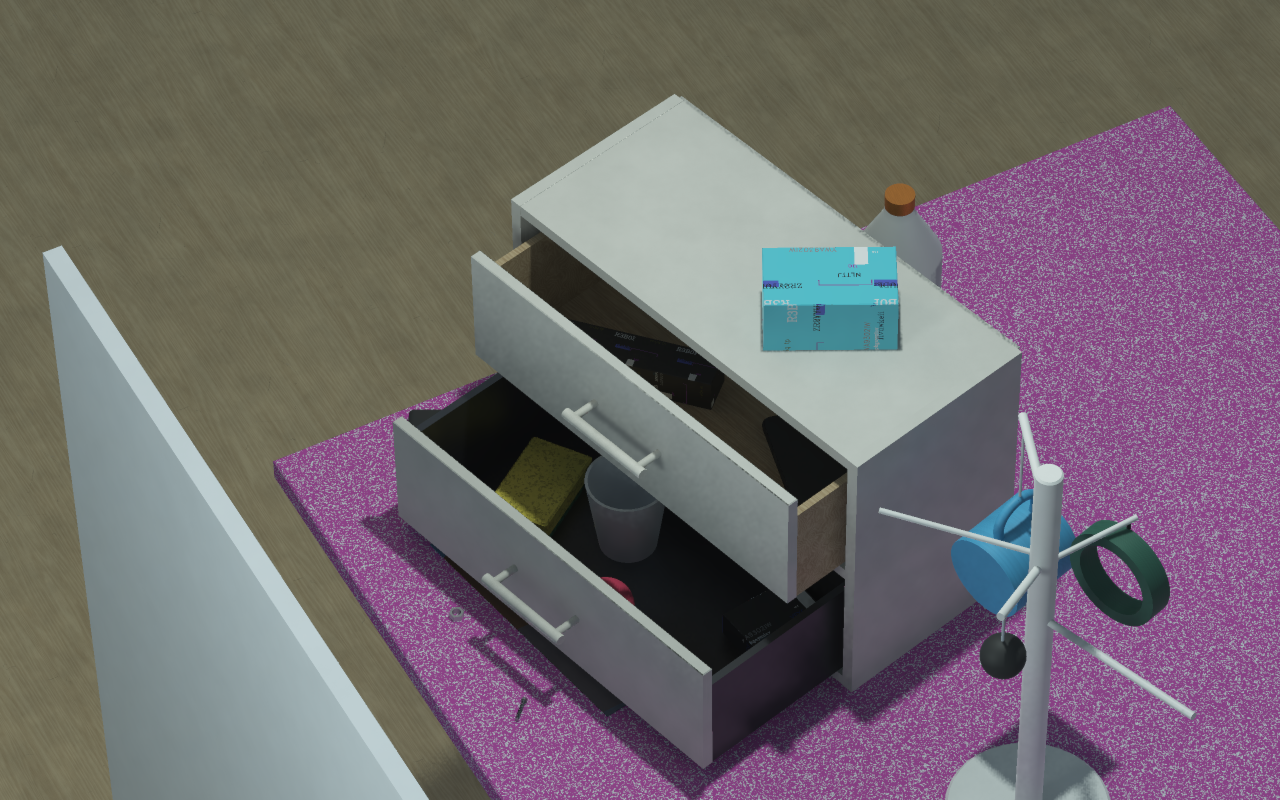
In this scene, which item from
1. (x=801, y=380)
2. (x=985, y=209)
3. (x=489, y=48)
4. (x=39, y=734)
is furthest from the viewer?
(x=489, y=48)

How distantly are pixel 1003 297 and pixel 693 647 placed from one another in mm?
589

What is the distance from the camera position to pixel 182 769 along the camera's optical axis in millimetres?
5492

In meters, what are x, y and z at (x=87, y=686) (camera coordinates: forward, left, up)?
(6.574, 0.660, -0.342)

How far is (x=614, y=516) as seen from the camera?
5399 millimetres

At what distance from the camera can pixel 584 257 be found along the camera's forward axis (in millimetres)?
5324

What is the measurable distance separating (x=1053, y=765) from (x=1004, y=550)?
0.945 feet

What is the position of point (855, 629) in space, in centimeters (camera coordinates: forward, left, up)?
(530.0, -20.8, -22.1)

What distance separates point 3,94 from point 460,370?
799 millimetres

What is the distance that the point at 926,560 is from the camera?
5.324m

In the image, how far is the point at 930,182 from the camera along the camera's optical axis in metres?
7.144

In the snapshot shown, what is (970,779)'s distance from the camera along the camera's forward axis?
5271 mm

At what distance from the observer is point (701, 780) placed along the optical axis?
529.2 centimetres

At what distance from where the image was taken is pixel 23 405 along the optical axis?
6.890 meters

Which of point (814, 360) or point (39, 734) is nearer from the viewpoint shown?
point (814, 360)

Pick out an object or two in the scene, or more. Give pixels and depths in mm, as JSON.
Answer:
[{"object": "sponge", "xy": [545, 483], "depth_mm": 5499}]

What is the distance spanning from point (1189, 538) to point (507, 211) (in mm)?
1812
